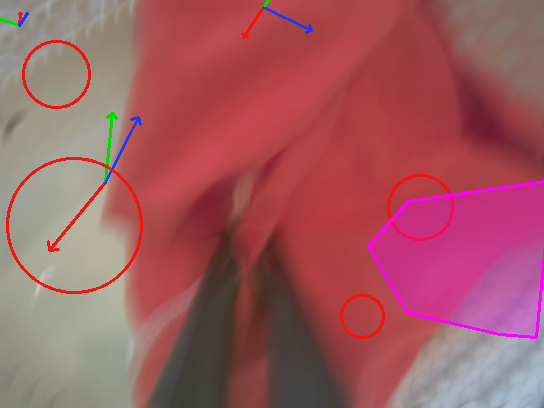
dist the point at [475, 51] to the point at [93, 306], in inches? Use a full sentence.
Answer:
The vector from the point at [475, 51] to the point at [93, 306] has a length of 11.6 inches.
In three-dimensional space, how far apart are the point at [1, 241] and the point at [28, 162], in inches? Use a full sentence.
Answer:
The straight-line distance between the point at [1, 241] and the point at [28, 162] is 1.6 inches.
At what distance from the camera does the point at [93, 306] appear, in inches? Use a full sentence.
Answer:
Looking through the camera, the point at [93, 306] is about 5.5 inches away.
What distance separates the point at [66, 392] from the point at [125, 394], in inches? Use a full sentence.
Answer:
The distance separating the point at [66, 392] and the point at [125, 394] is roughly 1.2 inches.
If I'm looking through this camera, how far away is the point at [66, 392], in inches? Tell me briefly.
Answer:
The camera depth at the point at [66, 392] is 5.7 inches.
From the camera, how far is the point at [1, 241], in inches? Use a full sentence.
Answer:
The image puts the point at [1, 241] at a depth of 4.7 inches.
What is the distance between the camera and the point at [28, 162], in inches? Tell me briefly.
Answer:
The depth of the point at [28, 162] is 4.6 inches.
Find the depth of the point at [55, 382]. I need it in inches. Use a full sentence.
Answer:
Looking through the camera, the point at [55, 382] is about 5.6 inches away.
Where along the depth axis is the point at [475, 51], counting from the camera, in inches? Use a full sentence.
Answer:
In this image, the depth of the point at [475, 51] is roughly 7.7 inches.
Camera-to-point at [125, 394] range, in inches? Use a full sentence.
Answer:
The distance between the lens and the point at [125, 394] is 6.3 inches.
